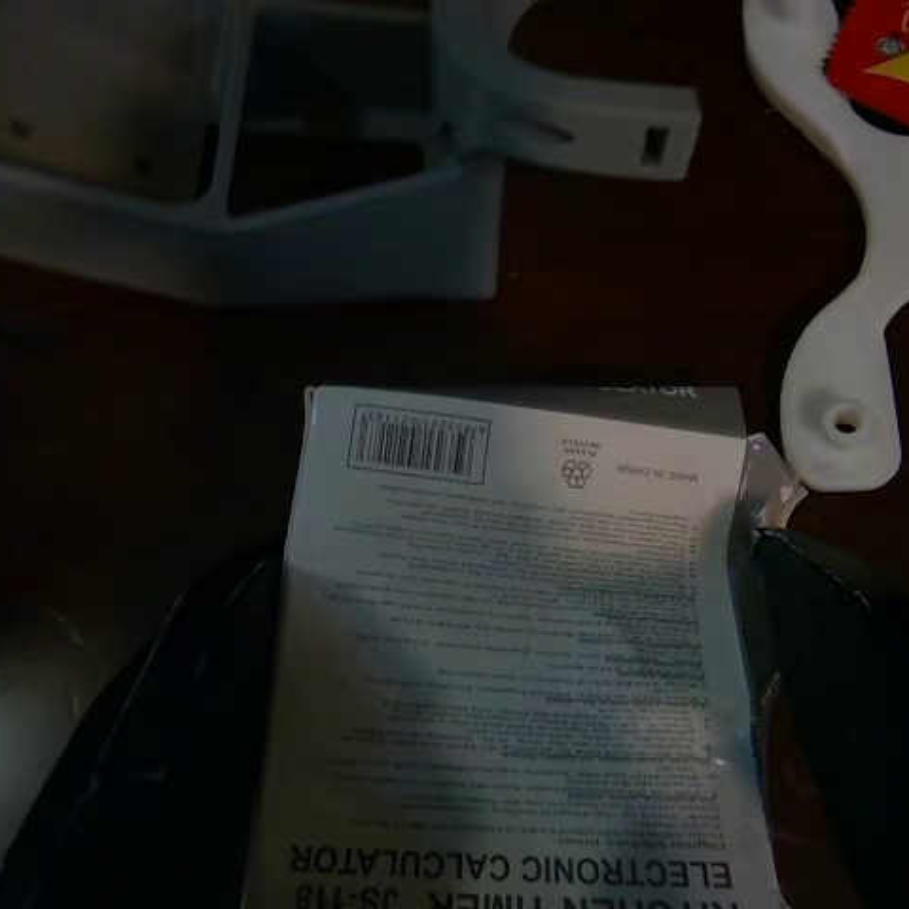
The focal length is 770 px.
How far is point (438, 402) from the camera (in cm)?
10.3
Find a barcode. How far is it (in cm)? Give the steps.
Location: (444, 445)
Opposite edges: (353, 435), (485, 452)
Size in the image = sqrt((485 - 353)^2 + (452 - 435)^2) = 133 px
Real size ≈ 1.8 cm
Depth = focal length * real size / size in the image = 770 * 1.8 / 133 = 10.4 cm
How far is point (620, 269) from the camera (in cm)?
14.7
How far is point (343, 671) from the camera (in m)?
0.092
